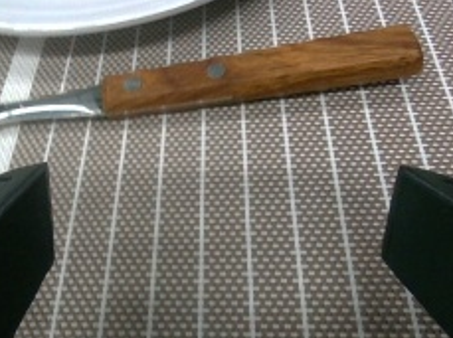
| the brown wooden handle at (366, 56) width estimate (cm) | 1.4 |
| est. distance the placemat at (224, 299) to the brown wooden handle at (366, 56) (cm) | 8.4 |
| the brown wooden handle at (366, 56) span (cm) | 9.8 |
